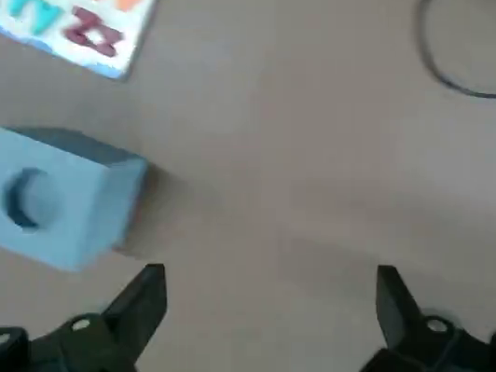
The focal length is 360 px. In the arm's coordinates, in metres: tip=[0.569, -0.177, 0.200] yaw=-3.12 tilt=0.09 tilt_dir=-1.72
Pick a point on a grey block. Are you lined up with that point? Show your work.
Grey block: at (57, 196)
Where the gripper would land: (284, 198)
Gap right in the picture ≈ -0.180 m
Gap up in the picture ≈ 0.013 m
Picture right, in the arm's axes = (cos(yaw), sin(yaw)) = (cos(-3.12), sin(-3.12)) = (-1.000, -0.022)
Picture up, in the arm's axes = (-sin(yaw), cos(yaw)) = (0.022, -1.000)
Move = gap right × picture right + gap up × picture up = -0.180 × (-1.000, -0.022) + 0.013 × (0.022, -1.000) = (0.180, -0.009) m
Target = tip + move = (0.569, -0.177) + (0.180, -0.009) = (0.749, -0.186) m
Distance to move = √(0.180² + (-0.009)²) = 0.180 m
Lined up (within 0.02 m)? 0.180 ≥ 0.02, so no
